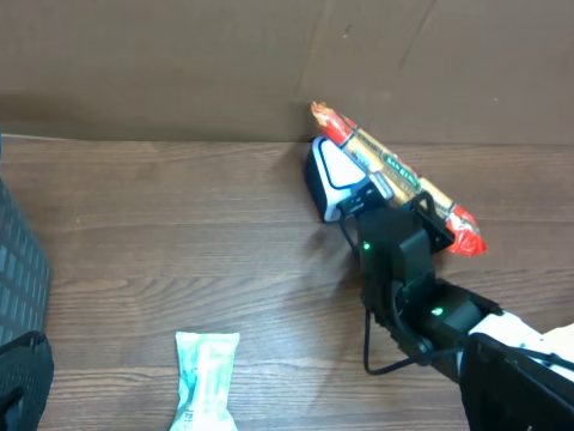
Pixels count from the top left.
How much more distant from the viewpoint is the spot at pixel (504, 210) than the spot at pixel (496, 374) (m)? A rough figure will do.
Answer:
0.65
How much more distant from the viewpoint is the spot at pixel (342, 253) than the spot at pixel (190, 319) (m)? A rough figure will do.
Answer:
0.09
How much more distant from the viewpoint is the spot at pixel (335, 241) than the spot at pixel (80, 46) (m)? A rough figure will do.
Answer:
0.13
Looking at this photo, what's the depth of the spot at pixel (202, 290) (m)? A rough figure will do.
Answer:
0.56
Distance between the spot at pixel (190, 319) and the spot at pixel (335, 241) please
Use m. A rough figure will do.
Answer:
0.26
